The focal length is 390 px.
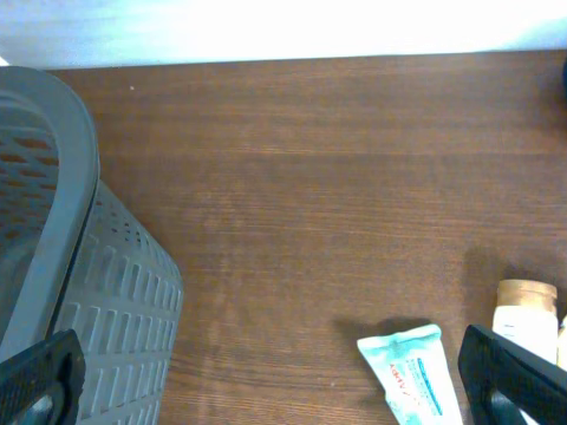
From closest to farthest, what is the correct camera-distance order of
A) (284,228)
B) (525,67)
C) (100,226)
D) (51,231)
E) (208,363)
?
(51,231) < (100,226) < (208,363) < (284,228) < (525,67)

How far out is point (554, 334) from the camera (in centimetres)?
34.4

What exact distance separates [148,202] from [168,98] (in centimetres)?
16.1

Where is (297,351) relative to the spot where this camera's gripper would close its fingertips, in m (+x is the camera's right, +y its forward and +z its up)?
(0.017, 0.310, -0.113)

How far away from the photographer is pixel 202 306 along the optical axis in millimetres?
435

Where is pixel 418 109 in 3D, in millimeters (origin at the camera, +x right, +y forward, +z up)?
(171, 489, 131)

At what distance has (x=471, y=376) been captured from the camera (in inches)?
3.54

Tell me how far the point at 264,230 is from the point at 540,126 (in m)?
0.352

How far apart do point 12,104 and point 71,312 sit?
122mm

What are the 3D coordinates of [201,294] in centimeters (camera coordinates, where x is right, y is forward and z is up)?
(-9.5, 44.0, -9.5)

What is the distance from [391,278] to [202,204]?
0.241 m

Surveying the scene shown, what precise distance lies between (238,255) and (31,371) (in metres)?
0.379

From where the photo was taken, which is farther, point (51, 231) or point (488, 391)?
point (51, 231)

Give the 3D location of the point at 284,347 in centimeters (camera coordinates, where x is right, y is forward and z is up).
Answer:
(0.0, 40.8, -14.4)

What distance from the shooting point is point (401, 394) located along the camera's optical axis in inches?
13.85

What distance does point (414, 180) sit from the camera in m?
0.457

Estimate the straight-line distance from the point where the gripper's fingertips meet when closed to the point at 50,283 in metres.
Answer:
0.117

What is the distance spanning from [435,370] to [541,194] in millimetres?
234

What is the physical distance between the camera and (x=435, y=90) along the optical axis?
19.49 inches

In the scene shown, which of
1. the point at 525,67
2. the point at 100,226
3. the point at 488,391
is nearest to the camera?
the point at 488,391

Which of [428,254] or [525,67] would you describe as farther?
[525,67]

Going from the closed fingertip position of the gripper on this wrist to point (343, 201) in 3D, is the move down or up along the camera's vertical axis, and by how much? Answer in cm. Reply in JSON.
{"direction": "up", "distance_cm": 4.7}

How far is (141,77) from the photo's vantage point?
0.567 metres

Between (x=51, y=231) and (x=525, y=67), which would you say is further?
(x=525, y=67)

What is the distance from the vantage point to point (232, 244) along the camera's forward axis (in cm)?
45.7

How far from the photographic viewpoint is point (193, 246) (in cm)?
46.2

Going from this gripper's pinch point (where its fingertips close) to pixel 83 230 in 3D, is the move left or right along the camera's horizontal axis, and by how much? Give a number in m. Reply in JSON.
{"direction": "left", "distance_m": 0.089}
